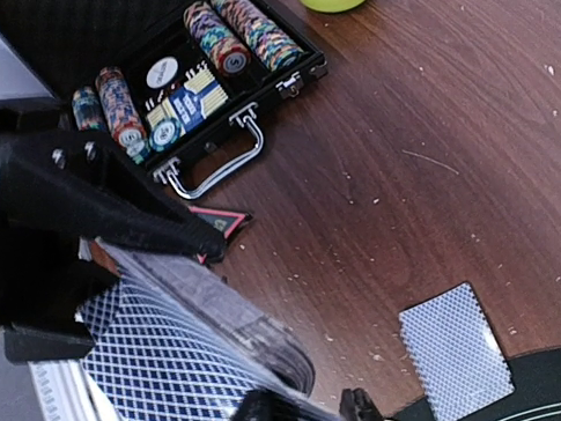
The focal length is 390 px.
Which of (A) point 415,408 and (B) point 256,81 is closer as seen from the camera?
(A) point 415,408

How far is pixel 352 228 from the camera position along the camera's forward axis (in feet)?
1.084

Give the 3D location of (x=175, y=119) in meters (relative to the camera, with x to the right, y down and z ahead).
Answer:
(-0.112, -0.096, 0.401)

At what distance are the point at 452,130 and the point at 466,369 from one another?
0.210 m

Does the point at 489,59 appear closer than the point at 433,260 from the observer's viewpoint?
No

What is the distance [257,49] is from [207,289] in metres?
0.347

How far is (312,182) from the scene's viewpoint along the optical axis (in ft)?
1.173

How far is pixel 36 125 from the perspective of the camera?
0.127 m

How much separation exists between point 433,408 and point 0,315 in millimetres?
281

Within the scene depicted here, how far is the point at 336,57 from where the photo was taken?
40.2 cm

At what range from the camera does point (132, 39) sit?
1.527 ft

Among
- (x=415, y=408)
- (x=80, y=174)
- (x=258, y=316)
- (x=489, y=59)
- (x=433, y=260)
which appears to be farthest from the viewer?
(x=489, y=59)

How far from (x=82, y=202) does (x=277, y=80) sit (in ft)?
0.973

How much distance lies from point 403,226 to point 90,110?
1.265 ft

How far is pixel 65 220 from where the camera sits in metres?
0.108

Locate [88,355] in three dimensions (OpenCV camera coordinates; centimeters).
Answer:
(-6.7, 5.1, 12.0)

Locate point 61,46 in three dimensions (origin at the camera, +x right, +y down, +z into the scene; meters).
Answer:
(-0.287, -0.209, 0.427)

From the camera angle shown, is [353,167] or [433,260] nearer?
[433,260]

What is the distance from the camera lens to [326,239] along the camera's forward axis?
1.096 ft

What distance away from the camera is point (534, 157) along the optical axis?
298 mm

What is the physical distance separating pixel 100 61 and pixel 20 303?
1.422 ft

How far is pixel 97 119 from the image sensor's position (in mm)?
435

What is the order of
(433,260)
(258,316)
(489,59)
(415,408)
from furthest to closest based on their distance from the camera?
(489,59) > (433,260) > (415,408) > (258,316)
